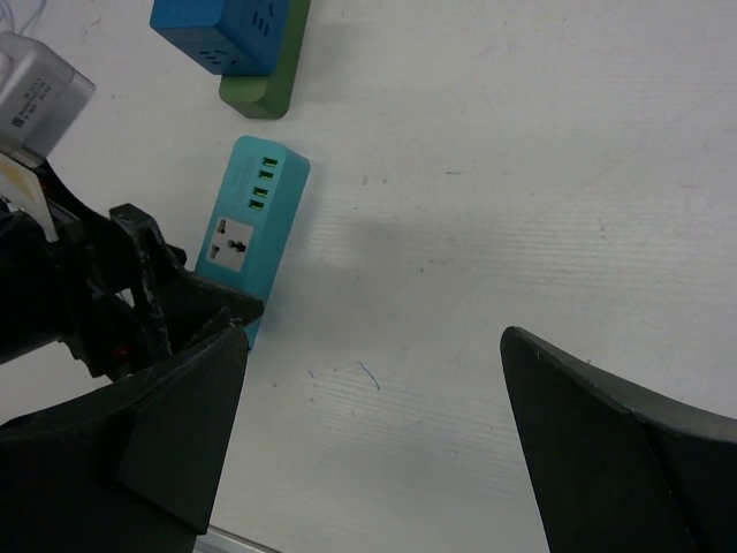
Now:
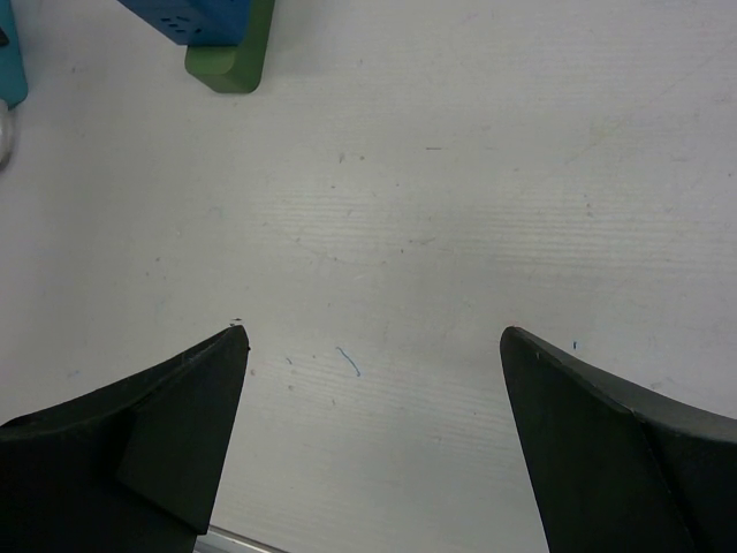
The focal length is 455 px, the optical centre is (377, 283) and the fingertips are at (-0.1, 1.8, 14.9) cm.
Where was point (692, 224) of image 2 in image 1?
[703, 247]
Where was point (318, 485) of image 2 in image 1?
[335, 496]
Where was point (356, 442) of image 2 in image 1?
[374, 455]
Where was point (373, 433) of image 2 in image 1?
[391, 446]
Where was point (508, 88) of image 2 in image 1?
[525, 117]
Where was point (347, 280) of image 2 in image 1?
[368, 297]
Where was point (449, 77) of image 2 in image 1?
[469, 106]
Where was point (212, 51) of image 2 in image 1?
[245, 80]
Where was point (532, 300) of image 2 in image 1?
[547, 318]
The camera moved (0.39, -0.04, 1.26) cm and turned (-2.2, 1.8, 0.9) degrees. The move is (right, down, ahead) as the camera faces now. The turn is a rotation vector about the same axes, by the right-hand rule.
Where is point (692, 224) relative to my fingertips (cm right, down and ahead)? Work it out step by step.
Match in image 1: (703, 247)
Lens distortion: small, but the point shifts too little to triangulate reliably
Depth ≈ 22.8 cm
Right of the camera ≈ 16.0 cm
Down from the camera ≈ -3.0 cm
Offset = (right, down, depth) − fingertips = (16.0, -3.0, 22.8) − (-0.1, 1.8, 14.9) = (16.1, -4.8, 7.9) cm
Would closing now pinch that exact spot? no
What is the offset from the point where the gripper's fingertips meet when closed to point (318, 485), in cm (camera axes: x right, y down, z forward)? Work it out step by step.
Match in image 1: (335, 496)
Lens distortion: small
Without the rotation = (335, 496) rotated by (2.2, -1.8, -0.9) degrees = (325, 476)
Parallax in y = 476 − 485 = -9 px, too small to triangulate
Depth ≈ 29.5 cm
Right of the camera = (x − centre x) × depth ÷ focal length = (318 − 377) × 29.5 ÷ 455 = -3.8 cm
Down from the camera = (y − centre y) × depth ÷ focal length = (485 − 283) × 29.5 ÷ 455 = 13.1 cm
Offset = (right, down, depth) − fingertips = (-3.8, 13.1, 29.5) − (-0.1, 1.8, 14.9) = (-3.7, 11.3, 14.6) cm
Would closing now pinch that exact spot? no
